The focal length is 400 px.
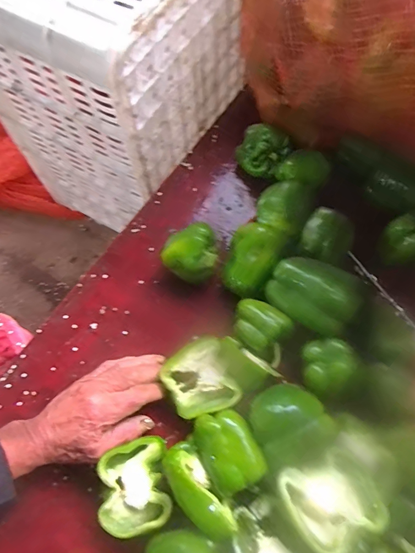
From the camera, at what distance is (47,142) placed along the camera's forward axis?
0.672 m

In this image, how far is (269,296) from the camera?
49.0cm

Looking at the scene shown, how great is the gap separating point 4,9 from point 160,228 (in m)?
0.330

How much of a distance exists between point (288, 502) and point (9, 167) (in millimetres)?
821

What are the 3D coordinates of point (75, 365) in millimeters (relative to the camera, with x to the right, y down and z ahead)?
(-167, 113, 510)

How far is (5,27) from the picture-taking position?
51.9 cm

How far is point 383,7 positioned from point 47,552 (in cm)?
63.1

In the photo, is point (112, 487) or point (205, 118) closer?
point (112, 487)

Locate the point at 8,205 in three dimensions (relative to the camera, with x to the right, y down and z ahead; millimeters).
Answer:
(-440, -156, 887)

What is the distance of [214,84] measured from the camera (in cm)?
67.4

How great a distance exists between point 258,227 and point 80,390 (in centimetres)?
28.6

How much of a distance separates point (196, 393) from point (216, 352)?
0.052 metres

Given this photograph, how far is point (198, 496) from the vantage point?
0.385m

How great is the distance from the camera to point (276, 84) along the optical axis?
53.3cm

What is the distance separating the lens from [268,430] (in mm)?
417

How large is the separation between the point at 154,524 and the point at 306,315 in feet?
0.891

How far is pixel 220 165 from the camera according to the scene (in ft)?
2.144

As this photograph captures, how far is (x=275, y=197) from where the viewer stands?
21.16 inches

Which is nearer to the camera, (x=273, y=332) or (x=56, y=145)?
(x=273, y=332)

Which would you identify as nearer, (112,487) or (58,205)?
(112,487)

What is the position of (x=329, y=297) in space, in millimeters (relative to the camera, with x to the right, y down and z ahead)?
(138, 23, 453)

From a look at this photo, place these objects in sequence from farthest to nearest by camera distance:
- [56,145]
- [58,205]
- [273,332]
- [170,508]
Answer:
1. [58,205]
2. [56,145]
3. [273,332]
4. [170,508]

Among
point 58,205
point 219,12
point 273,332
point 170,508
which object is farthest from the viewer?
point 58,205
